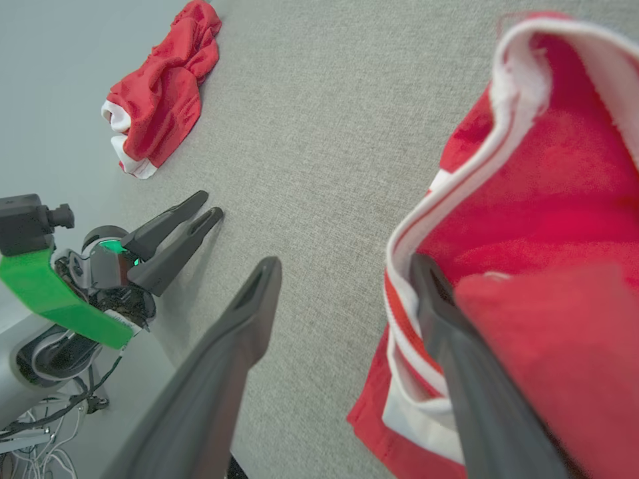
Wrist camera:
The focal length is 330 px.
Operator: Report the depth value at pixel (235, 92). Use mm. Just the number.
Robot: 320
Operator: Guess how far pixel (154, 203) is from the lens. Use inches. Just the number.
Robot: 14.6
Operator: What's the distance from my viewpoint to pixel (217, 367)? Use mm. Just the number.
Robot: 69
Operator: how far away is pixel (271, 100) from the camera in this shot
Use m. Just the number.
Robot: 0.274
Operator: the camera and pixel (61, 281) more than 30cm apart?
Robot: no
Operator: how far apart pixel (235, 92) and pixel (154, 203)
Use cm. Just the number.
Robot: 15.2
